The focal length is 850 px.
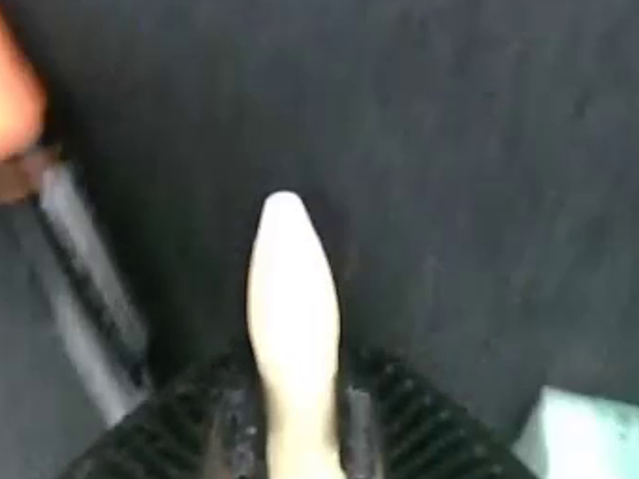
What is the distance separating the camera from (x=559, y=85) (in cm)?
9.4

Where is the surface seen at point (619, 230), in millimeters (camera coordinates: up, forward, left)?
(1, 103, -37)

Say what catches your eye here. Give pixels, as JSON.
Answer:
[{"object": "slim cream pen", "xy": [288, 280]}]

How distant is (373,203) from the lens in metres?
0.106

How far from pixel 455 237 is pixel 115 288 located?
0.046 m

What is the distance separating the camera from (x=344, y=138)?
101 mm

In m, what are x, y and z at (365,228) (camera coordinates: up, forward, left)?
(0.001, 0.108, -0.006)

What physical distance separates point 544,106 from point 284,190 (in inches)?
1.29

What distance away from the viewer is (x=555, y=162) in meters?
0.099

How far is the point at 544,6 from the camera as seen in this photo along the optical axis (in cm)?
8.9

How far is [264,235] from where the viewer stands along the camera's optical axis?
10.9cm

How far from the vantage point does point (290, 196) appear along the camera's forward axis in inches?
4.19

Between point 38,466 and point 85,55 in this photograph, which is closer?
point 85,55

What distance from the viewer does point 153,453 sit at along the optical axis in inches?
4.08

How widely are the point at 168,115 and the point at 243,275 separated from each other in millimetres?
24

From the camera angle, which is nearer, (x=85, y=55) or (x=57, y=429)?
(x=85, y=55)

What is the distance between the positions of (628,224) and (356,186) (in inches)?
1.31
